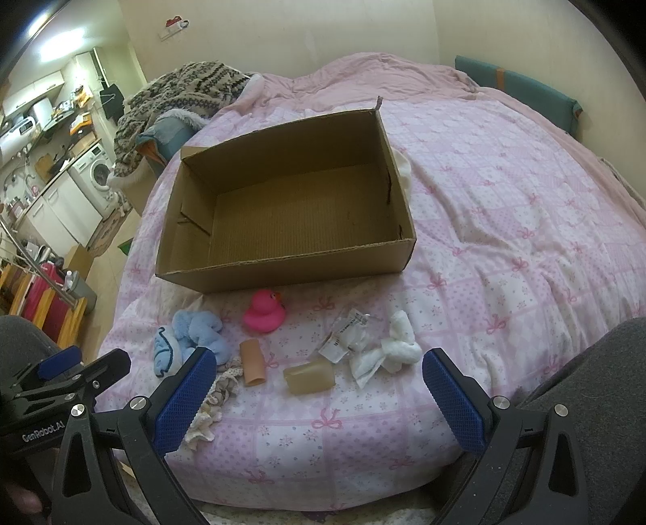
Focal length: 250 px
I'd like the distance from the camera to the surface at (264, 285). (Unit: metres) 0.301
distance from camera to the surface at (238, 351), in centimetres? 26.5
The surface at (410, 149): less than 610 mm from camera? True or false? True.
